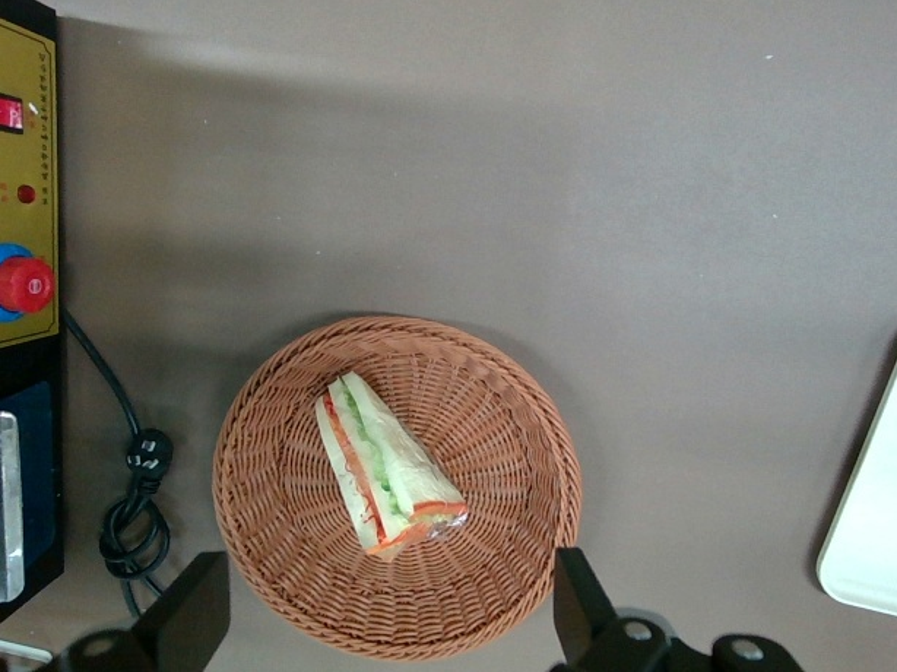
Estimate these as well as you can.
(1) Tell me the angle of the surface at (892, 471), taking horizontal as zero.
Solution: approx. 0°
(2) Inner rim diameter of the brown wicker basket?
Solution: approx. 0.271 m
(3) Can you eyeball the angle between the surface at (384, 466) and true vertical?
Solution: approx. 39°
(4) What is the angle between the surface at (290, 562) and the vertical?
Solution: approx. 33°
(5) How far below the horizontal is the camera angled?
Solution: approx. 78°
